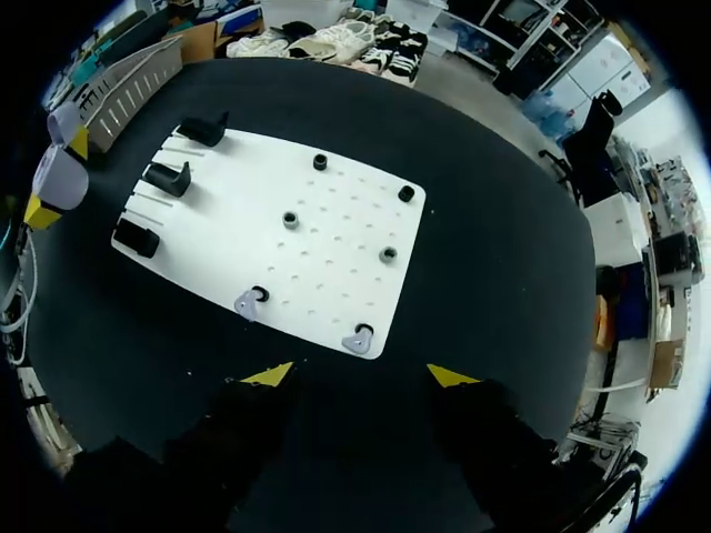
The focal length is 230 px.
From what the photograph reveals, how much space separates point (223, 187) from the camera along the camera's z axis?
0.170 metres

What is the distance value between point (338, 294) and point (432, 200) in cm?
13.1

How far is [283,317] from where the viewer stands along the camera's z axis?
0.164 metres

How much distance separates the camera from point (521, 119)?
1.559 metres

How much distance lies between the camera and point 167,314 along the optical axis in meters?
0.151

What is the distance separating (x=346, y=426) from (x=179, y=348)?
6.14 inches

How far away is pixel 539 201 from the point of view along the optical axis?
0.256 m

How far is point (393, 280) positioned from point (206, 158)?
0.704ft

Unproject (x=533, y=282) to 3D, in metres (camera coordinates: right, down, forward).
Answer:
(0.208, 0.005, 0.226)

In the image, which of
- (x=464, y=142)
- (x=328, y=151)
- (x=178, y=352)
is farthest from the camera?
(x=464, y=142)

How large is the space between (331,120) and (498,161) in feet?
0.730

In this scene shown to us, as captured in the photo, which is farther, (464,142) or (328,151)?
(464,142)

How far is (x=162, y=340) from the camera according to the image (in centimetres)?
14.6

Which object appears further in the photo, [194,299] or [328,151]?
[328,151]

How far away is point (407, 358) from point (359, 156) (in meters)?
0.192

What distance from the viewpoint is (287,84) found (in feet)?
0.700

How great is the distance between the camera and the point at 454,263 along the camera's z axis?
206 millimetres

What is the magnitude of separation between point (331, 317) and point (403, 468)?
16.4 centimetres

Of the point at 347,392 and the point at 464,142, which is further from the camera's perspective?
the point at 464,142

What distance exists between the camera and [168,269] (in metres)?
0.151

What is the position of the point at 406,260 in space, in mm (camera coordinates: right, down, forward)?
(37, -15, 189)

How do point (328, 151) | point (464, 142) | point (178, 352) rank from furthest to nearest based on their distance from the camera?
point (464, 142), point (328, 151), point (178, 352)

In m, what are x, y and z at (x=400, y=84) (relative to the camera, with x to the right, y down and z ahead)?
(0.057, -0.277, 0.246)
